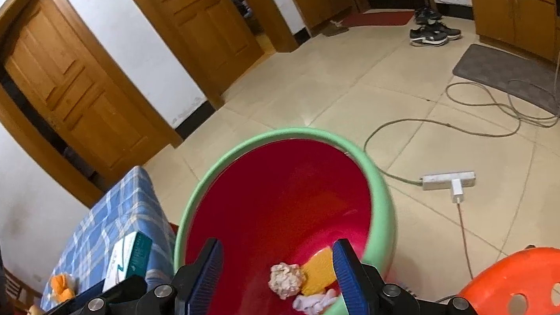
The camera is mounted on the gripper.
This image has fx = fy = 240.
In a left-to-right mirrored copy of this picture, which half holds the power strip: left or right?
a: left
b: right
a
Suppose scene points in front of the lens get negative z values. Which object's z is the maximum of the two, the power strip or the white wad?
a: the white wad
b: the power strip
a
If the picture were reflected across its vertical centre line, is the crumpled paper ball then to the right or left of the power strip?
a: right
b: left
a
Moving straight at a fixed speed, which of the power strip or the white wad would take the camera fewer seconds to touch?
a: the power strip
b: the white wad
b
